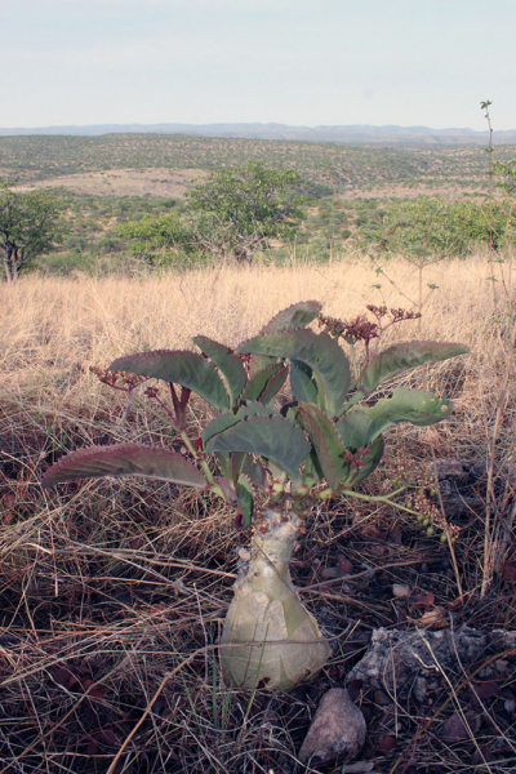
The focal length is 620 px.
How long is the large green leaf at pixel (x=124, y=465), as best you can tell? (Unit: centimetres) Tell me briefly.
I'd say 17.8 centimeters.
Looking at this photo, what's the depth of the rock at pixel (x=416, y=657)? (Unit: centimetres) Tell me briefly.
It's about 84.9 centimeters away.
How far should the jaws open to grab the bulbous trunk? (Unit: centimetres) Tell me briefly.
Maybe 11.7 centimeters.
How far into the scene is the large green leaf at pixel (x=124, y=465), counting from the camera? (Unit: centimetres) Tell me briefly.
71.0 centimeters, roughly.
